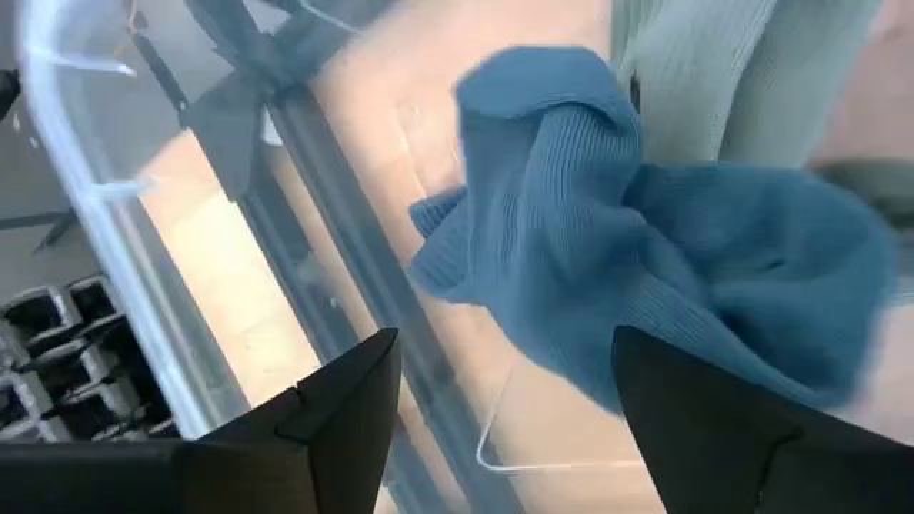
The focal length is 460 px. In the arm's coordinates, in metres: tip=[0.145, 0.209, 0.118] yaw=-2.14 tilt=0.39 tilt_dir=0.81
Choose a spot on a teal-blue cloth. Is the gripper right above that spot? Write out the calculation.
Teal-blue cloth: pixel (724, 256)
Spot straight below the gripper: (582, 233)
Error right in the image ≈ 0.048 m
Error up in the image ≈ 0.019 m, ignoring height (the point only appears below the landing spot because of the viewpoint)
Image right, in the arm's axes = (cos(yaw), sin(yaw)) = (cos(-2.14), sin(-2.14)) = (-0.539, -0.842)
Image up, in the arm's axes = (-sin(yaw), cos(yaw)) = (0.842, -0.539)
Move = error right × image right + error up × image up = 0.048 × (-0.539, -0.842) + 0.019 × (0.842, -0.539) = (-0.010, -0.051) m
Goal = tip + move = (0.145, 0.209) + (-0.010, -0.051) = (0.135, 0.158) m
Length of the move = √((-0.010)² + (-0.051)²) = 0.052 m
Lined up (within 0.02 m)? 0.052 ≥ 0.02, so no
